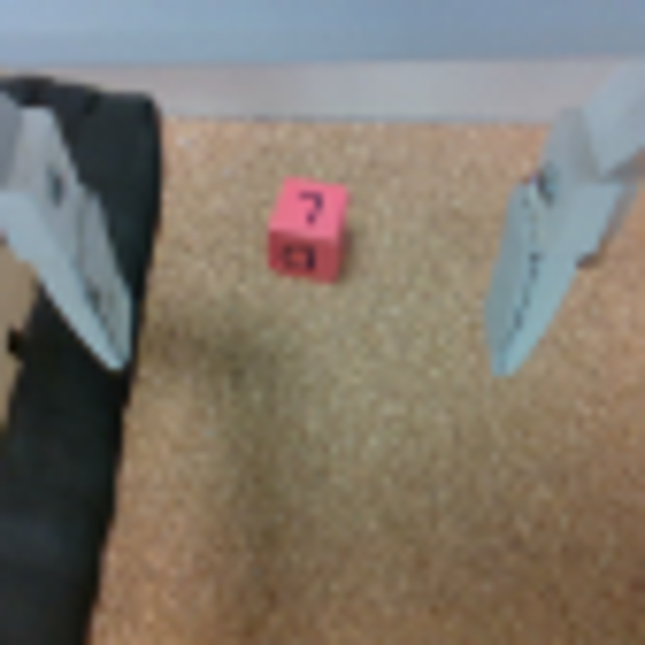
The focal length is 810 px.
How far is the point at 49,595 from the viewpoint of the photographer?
0.173 meters

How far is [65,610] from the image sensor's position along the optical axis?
0.175 m

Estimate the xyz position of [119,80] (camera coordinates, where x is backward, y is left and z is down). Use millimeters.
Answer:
(-443, 115, -133)

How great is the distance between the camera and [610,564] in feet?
1.109

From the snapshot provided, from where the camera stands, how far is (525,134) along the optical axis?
0.470 m

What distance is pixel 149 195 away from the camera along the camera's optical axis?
0.234 metres

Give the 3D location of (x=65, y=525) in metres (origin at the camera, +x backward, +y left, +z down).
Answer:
(-0.180, 0.059, 0.045)

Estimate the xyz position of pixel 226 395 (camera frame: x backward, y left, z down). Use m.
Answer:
(-0.371, 0.048, 0.033)

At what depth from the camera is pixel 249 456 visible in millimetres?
356

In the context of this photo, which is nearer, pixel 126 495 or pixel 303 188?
pixel 126 495

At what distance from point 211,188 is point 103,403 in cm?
25.6

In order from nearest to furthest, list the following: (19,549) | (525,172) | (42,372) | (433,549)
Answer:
1. (19,549)
2. (42,372)
3. (433,549)
4. (525,172)

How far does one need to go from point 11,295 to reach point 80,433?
0.120 metres

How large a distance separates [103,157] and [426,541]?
0.671 ft

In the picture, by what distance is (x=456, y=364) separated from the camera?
386 mm

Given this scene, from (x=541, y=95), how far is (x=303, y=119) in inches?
5.35

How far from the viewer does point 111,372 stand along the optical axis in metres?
0.204

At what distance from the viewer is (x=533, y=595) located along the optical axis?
1.083ft

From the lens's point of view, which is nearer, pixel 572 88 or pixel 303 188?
pixel 303 188

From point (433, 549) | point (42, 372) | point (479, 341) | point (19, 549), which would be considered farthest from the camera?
point (479, 341)

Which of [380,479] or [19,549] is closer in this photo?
[19,549]
